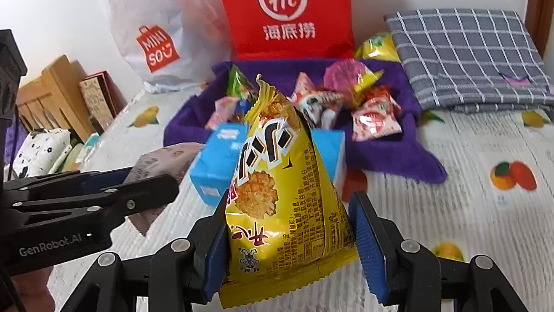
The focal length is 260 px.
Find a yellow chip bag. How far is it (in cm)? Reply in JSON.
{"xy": [291, 235], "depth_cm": 8.7}
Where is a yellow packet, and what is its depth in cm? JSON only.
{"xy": [380, 47], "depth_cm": 44.3}
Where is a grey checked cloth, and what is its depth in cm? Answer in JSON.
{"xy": [467, 60], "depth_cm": 38.4}
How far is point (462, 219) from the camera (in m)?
0.226
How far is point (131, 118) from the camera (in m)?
0.473
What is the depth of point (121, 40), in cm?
45.4
